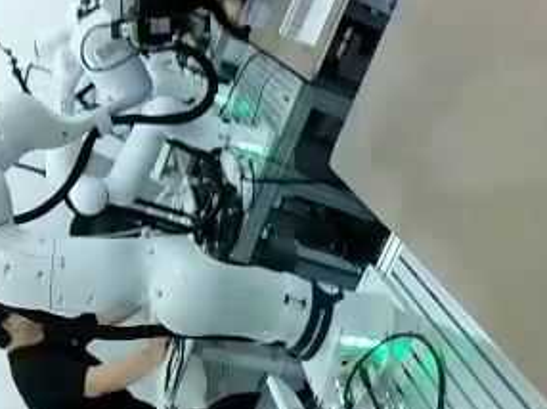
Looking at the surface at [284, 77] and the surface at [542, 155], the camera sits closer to the surface at [542, 155].
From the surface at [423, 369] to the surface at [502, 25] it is 0.503 m.
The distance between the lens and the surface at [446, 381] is 0.923 m.
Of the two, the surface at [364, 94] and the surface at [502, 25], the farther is the surface at [364, 94].
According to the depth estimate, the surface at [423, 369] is 0.980 m from the camera.
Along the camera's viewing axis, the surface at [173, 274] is 1.015 m out.
